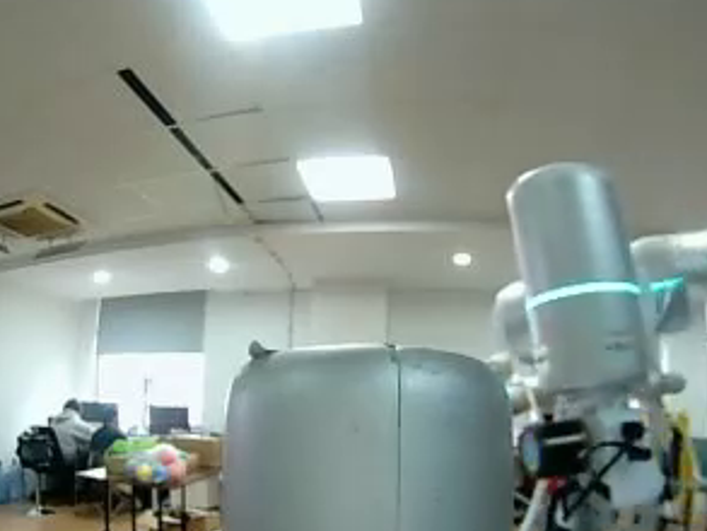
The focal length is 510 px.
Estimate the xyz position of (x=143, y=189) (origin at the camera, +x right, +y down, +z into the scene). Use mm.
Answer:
(-1505, -623, 3507)

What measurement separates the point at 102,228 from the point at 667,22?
4.22 metres

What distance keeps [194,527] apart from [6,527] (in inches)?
70.75

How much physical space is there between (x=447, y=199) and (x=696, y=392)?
315.9 cm

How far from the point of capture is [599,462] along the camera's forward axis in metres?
0.33

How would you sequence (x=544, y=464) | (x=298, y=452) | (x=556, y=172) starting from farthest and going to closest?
(x=556, y=172)
(x=544, y=464)
(x=298, y=452)

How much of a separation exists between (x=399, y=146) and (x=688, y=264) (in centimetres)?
255.1

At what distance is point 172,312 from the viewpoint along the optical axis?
208.36 inches

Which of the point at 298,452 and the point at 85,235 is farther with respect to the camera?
the point at 85,235

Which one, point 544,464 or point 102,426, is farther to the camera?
point 102,426

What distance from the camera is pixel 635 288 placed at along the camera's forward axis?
0.37 metres

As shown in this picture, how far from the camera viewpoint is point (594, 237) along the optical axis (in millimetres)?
374

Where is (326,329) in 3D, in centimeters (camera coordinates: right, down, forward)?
(-26.2, 63.1, 504.5)

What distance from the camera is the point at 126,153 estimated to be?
9.724 feet

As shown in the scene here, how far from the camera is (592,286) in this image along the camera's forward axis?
362mm

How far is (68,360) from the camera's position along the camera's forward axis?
17.052 ft

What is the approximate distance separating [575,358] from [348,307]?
475.6cm

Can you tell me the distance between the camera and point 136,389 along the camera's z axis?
501.8 centimetres

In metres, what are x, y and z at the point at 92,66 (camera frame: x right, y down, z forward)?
(-1.219, -1.039, 2.115)

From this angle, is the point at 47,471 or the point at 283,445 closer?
the point at 283,445

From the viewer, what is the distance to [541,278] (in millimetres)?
389

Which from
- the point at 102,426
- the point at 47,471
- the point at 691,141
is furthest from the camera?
the point at 102,426

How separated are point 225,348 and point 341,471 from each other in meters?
5.27
